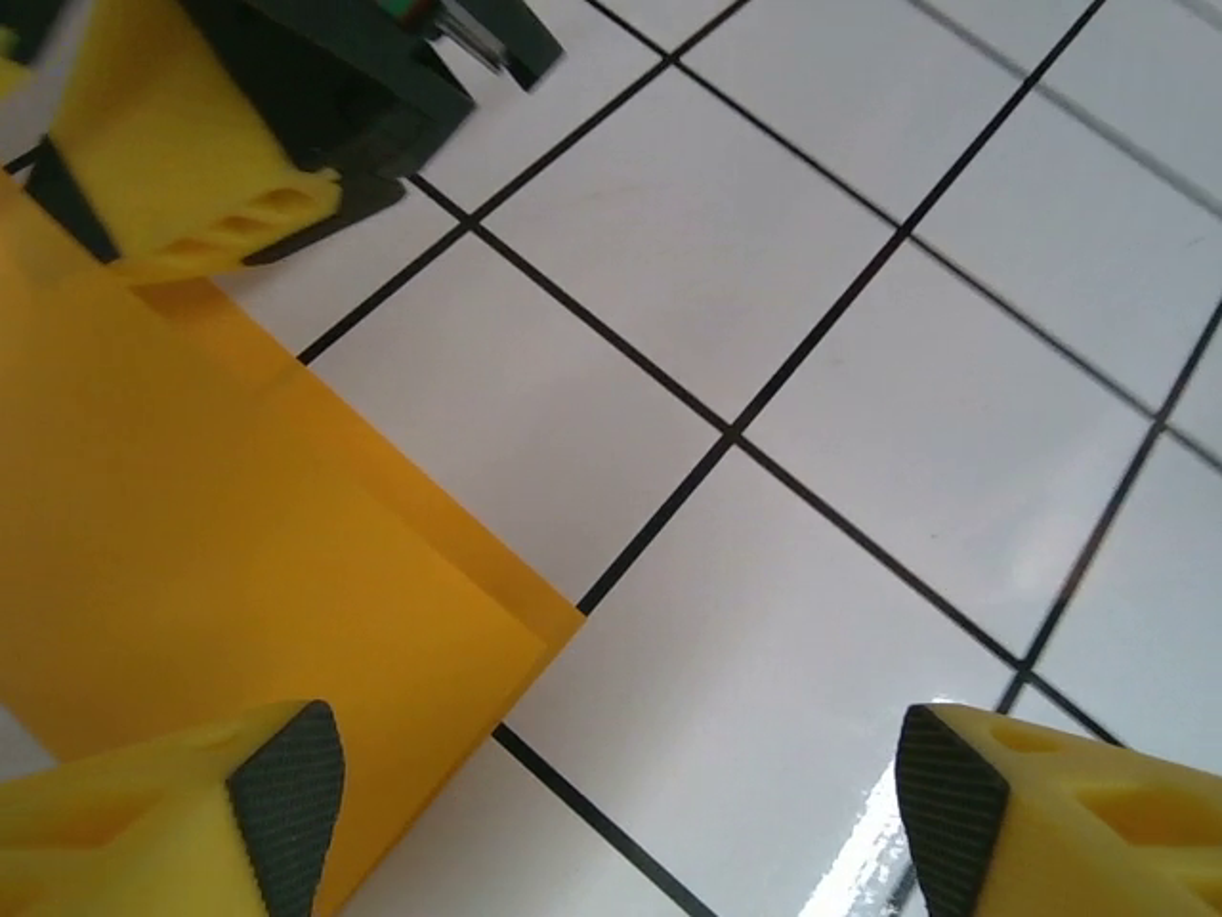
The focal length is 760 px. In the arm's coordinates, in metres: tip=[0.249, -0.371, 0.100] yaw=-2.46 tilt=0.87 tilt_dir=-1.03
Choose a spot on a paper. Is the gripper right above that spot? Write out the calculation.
Paper: at (231, 495)
Spot straight below the gripper: (550, 758)
Gap right in the picture ≈ -0.081 m
Gap up in the picture ≈ 0.059 m
Picture right, in the arm's axes = (cos(yaw), sin(yaw)) = (cos(-2.46), sin(-2.46)) = (-0.777, -0.630)
Picture up, in the arm's axes = (-sin(yaw), cos(yaw)) = (0.630, -0.777)
Move = gap right × picture right + gap up × picture up = -0.081 × (-0.777, -0.630) + 0.059 × (0.630, -0.777) = (0.100, 0.005) m
Target = tip + move = (0.249, -0.371) + (0.100, 0.005) = (0.349, -0.366) m
Length of the move = √(0.100² + 0.005²) = 0.100 m
Lined up (within 0.02 m)? 0.100 ≥ 0.02, so no
